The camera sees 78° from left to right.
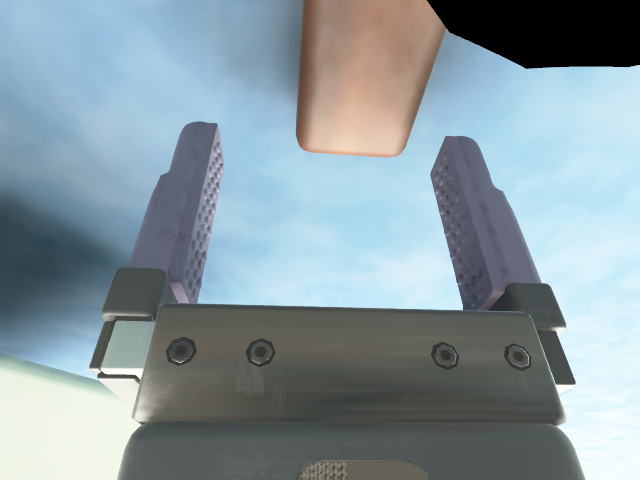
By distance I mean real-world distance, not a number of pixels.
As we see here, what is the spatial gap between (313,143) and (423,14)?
5.1 cm

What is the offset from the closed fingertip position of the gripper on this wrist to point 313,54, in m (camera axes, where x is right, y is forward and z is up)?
(-0.005, -0.016, 0.023)

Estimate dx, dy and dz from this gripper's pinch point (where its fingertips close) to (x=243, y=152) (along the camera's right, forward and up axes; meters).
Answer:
(-0.037, 0.044, 0.009)

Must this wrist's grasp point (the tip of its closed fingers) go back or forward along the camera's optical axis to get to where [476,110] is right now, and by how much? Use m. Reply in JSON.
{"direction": "forward", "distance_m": 0.028}

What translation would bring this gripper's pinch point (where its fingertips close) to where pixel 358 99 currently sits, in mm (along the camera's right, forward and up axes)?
(8, -5, 14)

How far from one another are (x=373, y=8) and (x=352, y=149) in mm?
46

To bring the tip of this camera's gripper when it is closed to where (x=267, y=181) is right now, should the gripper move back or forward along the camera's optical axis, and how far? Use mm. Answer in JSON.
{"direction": "forward", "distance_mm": 58}

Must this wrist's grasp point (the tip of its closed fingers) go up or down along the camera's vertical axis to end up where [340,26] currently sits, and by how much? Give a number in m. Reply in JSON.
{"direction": "up", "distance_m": 0.027}

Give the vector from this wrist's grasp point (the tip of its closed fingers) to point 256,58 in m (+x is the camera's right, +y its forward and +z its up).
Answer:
(-0.026, 0.010, 0.034)

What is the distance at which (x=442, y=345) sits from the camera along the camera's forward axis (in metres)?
0.07

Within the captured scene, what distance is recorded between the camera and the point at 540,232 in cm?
21.9

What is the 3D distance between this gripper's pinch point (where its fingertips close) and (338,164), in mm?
50

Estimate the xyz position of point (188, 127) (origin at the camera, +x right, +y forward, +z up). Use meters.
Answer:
(-0.038, 0.115, 0.033)

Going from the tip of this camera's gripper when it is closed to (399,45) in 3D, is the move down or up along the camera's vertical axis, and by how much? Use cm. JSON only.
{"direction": "up", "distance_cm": 2.4}

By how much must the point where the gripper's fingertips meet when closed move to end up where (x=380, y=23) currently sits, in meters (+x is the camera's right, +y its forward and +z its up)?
(0.012, -0.023, 0.028)

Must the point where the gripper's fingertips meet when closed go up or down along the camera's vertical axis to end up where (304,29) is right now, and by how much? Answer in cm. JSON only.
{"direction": "up", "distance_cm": 2.8}

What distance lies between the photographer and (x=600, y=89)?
14.8cm

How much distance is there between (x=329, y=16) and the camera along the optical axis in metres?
0.10

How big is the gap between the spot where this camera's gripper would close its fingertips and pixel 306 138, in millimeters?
12

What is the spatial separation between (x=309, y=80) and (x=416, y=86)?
3.2 cm
